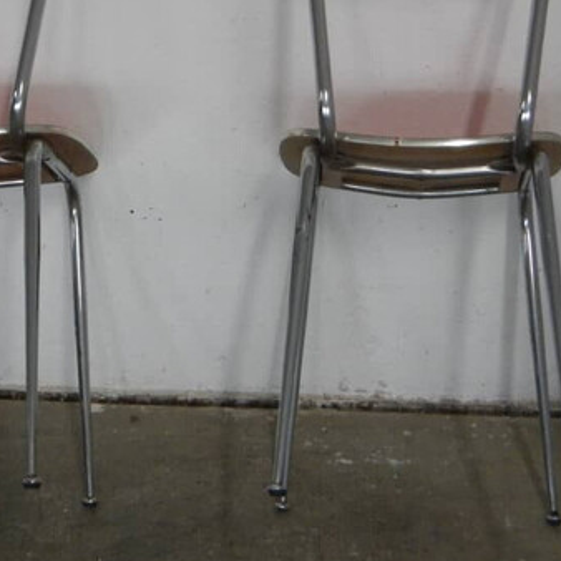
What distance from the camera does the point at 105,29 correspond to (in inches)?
71.3

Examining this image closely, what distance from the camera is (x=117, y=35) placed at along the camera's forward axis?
1815 millimetres

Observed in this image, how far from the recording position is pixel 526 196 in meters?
1.77

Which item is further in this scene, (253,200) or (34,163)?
(253,200)

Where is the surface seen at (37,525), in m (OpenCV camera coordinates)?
(-0.33, 0.33, 1.74)

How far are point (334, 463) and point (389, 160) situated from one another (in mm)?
523

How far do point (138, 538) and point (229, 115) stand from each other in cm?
62

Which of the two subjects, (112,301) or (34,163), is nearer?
(34,163)

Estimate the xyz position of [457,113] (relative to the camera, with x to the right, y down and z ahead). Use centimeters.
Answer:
(26, -24, 183)

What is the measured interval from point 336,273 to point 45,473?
528mm

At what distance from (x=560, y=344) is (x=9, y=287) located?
0.86 metres

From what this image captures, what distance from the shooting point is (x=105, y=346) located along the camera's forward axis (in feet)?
6.63

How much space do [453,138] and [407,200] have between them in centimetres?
36

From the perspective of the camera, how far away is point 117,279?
1976 millimetres

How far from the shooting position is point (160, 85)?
1.85 metres

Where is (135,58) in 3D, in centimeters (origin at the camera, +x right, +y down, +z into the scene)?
(-21, -33, 183)

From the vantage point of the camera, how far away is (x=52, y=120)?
6.14 feet

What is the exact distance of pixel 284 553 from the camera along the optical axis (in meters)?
1.69

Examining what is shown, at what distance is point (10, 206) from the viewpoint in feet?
6.35

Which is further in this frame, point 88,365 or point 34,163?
point 88,365

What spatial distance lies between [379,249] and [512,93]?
1.03 ft
